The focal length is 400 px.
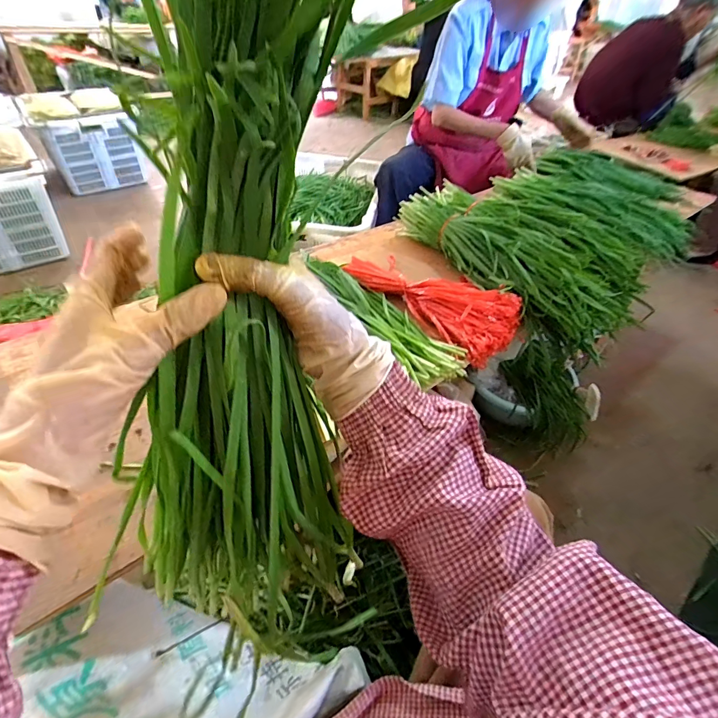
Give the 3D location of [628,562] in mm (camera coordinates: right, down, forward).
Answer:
(750, 568, 1113)

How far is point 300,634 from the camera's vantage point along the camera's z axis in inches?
25.14

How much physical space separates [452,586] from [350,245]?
0.772 m

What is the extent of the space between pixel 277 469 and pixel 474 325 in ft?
1.530

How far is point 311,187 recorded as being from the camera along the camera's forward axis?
134.5 centimetres

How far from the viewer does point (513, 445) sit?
40.66 inches

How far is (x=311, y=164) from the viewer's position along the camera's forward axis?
1547mm

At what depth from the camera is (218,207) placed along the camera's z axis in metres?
0.219

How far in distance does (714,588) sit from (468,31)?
4.853 ft

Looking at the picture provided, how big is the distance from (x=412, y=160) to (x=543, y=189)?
0.422m

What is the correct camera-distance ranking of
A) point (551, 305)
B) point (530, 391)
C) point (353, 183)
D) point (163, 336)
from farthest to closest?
point (353, 183)
point (530, 391)
point (551, 305)
point (163, 336)

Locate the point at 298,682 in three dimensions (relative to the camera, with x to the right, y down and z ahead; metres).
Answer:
(-0.072, 0.389, 0.480)

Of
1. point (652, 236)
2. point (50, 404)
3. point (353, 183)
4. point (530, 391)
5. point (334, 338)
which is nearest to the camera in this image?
point (50, 404)

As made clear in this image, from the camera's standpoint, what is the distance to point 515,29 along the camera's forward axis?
106.5 cm

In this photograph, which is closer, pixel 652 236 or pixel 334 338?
pixel 334 338

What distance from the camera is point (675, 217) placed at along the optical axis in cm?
87.9

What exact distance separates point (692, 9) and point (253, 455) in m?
2.184

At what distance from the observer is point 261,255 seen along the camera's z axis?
247mm

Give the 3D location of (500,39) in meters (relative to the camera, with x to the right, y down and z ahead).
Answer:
(0.391, -0.883, 1.102)

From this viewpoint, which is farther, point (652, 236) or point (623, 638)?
point (652, 236)

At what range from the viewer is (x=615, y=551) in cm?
112.5

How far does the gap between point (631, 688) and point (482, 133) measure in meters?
1.297

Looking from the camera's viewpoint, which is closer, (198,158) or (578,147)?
(198,158)
